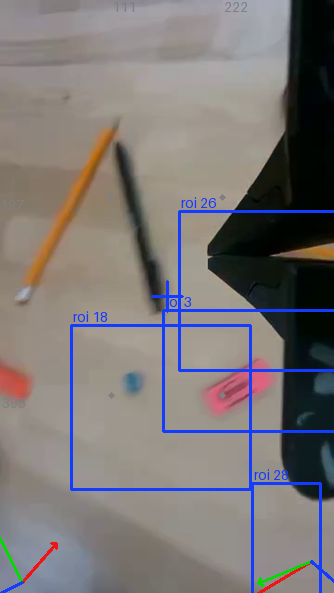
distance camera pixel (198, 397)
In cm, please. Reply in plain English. Pixel (198, 397) sits about 23 cm away.
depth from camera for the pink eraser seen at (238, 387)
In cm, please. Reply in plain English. I'd say 21 cm.
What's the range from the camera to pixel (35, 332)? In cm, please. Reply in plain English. The camera is 28 cm from pixel (35, 332).
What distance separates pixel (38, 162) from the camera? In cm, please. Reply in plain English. It's about 28 cm away.
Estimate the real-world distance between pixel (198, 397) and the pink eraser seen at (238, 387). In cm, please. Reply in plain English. About 3 cm apart.
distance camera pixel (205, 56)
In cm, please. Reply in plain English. Close to 23 cm.
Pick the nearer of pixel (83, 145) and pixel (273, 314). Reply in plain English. Pretty sure it's pixel (273, 314).
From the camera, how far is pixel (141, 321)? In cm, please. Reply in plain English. The camera is 24 cm from pixel (141, 321).
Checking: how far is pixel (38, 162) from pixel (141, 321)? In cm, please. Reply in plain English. Estimated: 18 cm.
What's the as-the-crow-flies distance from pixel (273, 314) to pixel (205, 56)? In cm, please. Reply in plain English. Around 26 cm, point to point.
